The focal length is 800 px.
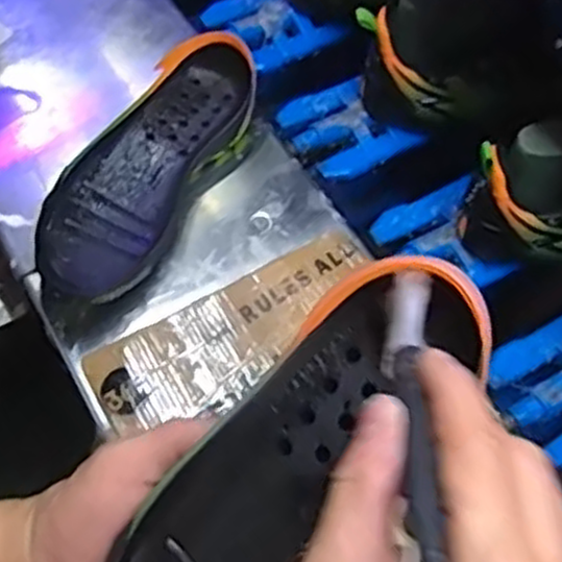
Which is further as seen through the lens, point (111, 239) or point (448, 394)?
point (111, 239)

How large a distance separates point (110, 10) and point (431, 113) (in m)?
0.304

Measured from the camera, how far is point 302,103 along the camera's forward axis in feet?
2.407

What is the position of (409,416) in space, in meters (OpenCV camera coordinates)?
(0.042, 0.045, 0.278)

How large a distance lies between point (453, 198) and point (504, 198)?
0.092m

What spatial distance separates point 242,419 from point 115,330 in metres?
0.227

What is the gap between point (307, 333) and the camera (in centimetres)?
36.0

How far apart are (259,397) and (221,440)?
2.6cm

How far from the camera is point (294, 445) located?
14.16 inches

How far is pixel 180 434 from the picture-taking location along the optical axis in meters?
0.369

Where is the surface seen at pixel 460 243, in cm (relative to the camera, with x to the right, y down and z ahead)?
(14.1, -3.1, 66.2)

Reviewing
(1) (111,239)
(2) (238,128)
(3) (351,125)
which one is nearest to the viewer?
(1) (111,239)

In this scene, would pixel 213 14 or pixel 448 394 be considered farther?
pixel 213 14

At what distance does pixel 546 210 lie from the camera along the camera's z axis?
60.8 cm

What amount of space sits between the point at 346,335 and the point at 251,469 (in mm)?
74

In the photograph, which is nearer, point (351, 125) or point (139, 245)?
point (139, 245)

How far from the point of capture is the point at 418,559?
0.239 m

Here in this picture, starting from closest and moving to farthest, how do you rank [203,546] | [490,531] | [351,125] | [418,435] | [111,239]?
[490,531] → [418,435] → [203,546] → [111,239] → [351,125]

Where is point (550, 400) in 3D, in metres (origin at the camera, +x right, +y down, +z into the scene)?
(0.189, 0.084, 0.603)

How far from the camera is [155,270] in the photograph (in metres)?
0.588

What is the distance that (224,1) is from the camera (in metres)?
0.789

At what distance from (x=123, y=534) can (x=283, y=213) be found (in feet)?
1.070

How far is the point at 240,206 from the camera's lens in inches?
24.97
